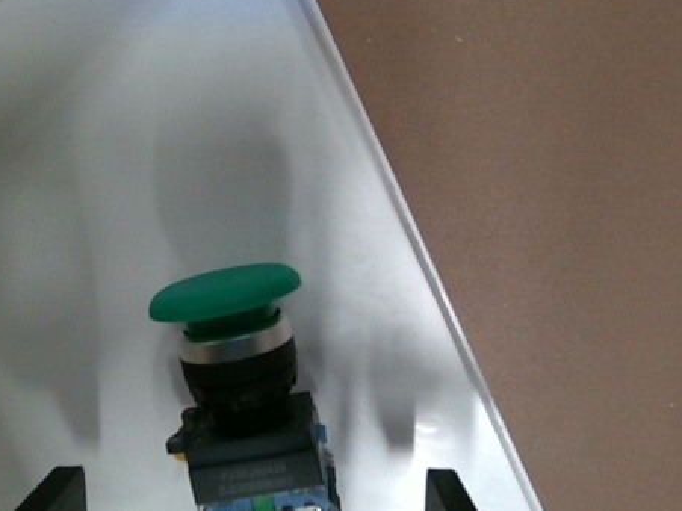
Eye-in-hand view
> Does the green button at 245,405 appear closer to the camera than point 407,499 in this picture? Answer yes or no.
yes
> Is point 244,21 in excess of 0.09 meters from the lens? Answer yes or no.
yes
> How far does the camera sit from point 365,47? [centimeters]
23.9
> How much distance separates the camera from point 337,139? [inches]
6.3
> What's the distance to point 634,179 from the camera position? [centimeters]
24.7
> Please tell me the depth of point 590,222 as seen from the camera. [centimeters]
24.8
